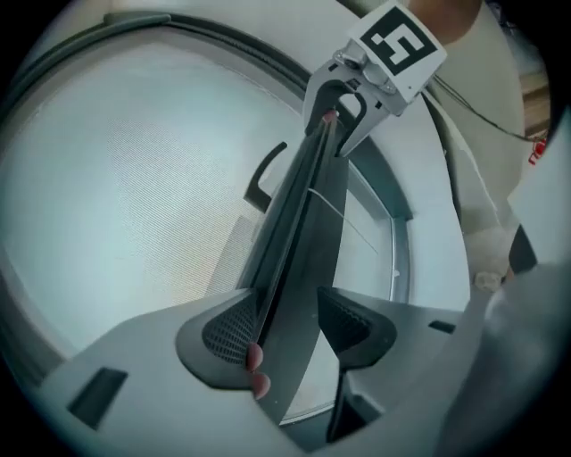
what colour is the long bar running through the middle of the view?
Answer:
the long bar is dark grey, close to black.
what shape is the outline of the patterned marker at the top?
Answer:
roughly square
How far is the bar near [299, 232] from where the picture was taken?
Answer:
approx. 16.3 cm
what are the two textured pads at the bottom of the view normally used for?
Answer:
gripping objects
